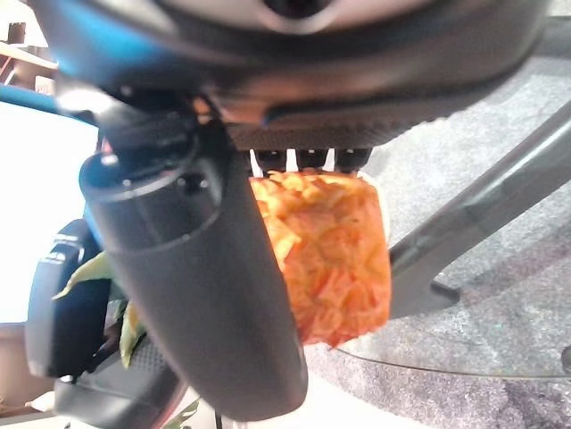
1. Which sits closer to the camera, the point at 328,235 or the point at 190,110, in this frame?
The point at 190,110, it seems.
2. Given the point at 322,332 and the point at 256,346, return the one farther from the camera.
Looks like the point at 322,332.
3. what depth is the point at 337,277 at
The depth is 100 millimeters.
4. Estimate the distance from the camera to the point at 313,309.
97 millimeters or so.
5. Work out how far the point at 313,309 is from the point at 295,244.
24 millimeters
